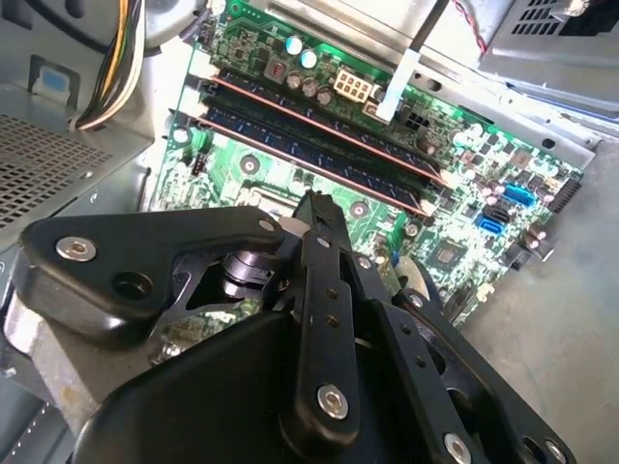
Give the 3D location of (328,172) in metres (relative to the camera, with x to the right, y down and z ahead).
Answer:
(0.011, -0.032, 0.207)

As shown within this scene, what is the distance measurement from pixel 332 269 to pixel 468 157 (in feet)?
0.54

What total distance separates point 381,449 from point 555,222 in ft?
0.78

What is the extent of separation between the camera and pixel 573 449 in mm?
189

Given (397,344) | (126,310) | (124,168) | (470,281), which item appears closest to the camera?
(126,310)

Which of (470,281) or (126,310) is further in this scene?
(470,281)

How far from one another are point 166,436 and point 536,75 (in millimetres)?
190

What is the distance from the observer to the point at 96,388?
0.193 feet

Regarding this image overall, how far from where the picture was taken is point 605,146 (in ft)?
0.76

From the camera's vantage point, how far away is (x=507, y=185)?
236 mm

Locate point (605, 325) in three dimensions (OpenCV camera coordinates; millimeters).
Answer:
(154, 49, 196)

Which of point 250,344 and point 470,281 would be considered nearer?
point 250,344

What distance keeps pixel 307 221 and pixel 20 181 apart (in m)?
0.12

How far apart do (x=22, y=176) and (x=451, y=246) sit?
0.796 feet

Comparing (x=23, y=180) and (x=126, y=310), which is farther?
(x=23, y=180)

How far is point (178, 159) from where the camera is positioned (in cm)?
23.2

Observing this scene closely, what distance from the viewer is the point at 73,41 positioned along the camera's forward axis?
0.684 ft

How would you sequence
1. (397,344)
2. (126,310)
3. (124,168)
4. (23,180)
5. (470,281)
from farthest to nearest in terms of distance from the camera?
1. (470,281)
2. (124,168)
3. (23,180)
4. (397,344)
5. (126,310)

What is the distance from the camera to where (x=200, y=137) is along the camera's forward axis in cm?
22.6

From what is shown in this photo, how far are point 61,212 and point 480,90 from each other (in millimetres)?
227

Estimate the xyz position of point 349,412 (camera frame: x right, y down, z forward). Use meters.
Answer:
(0.007, 0.030, 0.062)

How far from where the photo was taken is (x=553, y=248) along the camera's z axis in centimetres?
24.3

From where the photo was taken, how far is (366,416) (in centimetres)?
7.1
